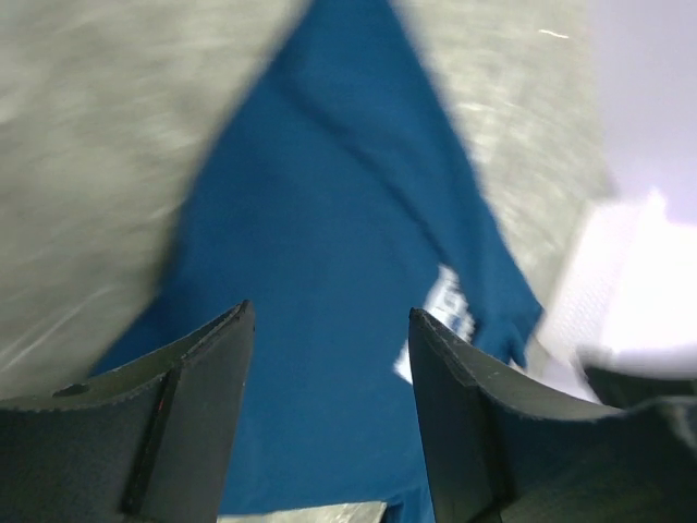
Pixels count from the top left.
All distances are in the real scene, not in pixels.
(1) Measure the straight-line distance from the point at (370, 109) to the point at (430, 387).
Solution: about 0.195 metres
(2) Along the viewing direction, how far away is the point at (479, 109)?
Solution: about 0.378 metres
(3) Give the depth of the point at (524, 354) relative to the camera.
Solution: about 0.620 metres
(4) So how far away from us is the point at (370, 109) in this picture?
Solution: about 0.260 metres
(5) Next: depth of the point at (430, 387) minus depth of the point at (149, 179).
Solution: about -0.072 metres
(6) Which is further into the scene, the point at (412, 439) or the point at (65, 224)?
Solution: the point at (412, 439)
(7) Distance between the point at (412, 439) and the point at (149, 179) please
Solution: about 0.384 metres
